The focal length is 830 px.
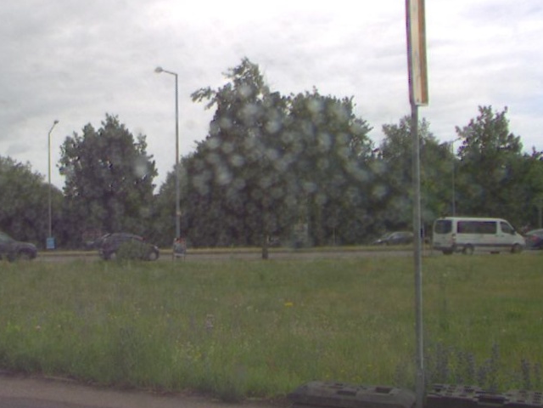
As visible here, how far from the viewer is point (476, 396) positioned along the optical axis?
6.04 metres

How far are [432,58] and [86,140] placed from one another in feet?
210

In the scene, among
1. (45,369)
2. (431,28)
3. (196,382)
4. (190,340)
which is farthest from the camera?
(190,340)

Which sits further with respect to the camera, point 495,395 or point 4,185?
point 4,185

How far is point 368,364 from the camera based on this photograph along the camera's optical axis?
8.84 metres

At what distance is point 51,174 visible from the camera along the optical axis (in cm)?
6640

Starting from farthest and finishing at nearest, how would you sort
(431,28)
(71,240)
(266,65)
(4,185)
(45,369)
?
(71,240)
(4,185)
(266,65)
(45,369)
(431,28)

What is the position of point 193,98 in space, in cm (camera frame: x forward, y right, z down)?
(4686, -440, -567)

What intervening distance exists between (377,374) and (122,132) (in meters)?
60.3

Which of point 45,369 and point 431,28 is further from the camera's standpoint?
point 45,369

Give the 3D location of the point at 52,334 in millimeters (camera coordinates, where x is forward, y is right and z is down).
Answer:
(9891, -2654, 1534)

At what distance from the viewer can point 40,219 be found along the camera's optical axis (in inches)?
2802

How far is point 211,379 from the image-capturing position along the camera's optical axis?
23.9ft

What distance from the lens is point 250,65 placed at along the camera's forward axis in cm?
4676

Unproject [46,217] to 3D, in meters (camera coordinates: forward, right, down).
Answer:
(70.09, -19.31, 1.03)

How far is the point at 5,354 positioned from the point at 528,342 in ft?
23.0

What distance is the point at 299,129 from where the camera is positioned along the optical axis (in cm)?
4846

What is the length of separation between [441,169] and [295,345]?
7495cm

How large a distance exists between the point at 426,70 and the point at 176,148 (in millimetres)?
37665

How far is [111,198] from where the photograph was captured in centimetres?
6820

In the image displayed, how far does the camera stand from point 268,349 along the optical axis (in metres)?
9.36

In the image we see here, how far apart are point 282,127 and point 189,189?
28.3 meters

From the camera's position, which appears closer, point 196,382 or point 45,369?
point 196,382
